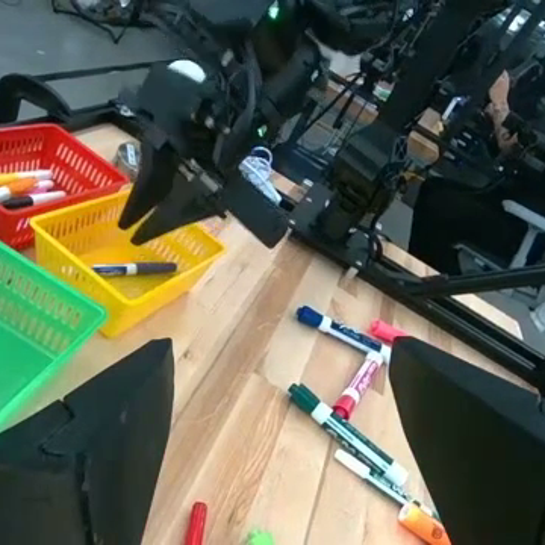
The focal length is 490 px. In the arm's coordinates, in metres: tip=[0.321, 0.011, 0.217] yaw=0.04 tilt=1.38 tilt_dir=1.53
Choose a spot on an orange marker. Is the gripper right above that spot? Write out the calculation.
Orange marker: pixel (415, 520)
Spot straight below the gripper: below the picture
Offset right in the picture: about 0.231 m
Offset up in the picture: about 0.142 m
Picture right, in the arm's axes = (cos(yaw), sin(yaw)) = (cos(0.04), sin(0.04)) = (0.999, 0.040)
Picture up, in the arm's axes = (-sin(yaw), cos(yaw)) = (-0.040, 0.999)
Move = offset right * picture right + offset up * picture up = 0.231 * (0.999, 0.040) + 0.142 * (-0.040, 0.999) = (0.225, 0.151) m
Target = tip + move = (0.321, 0.011) + (0.225, 0.151) = (0.546, 0.162) m
Length of the move = sqrt(0.225^2 + 0.151^2) = 0.271 m
Lined up (within 0.02 m)? 0.271 >= 0.02, so no
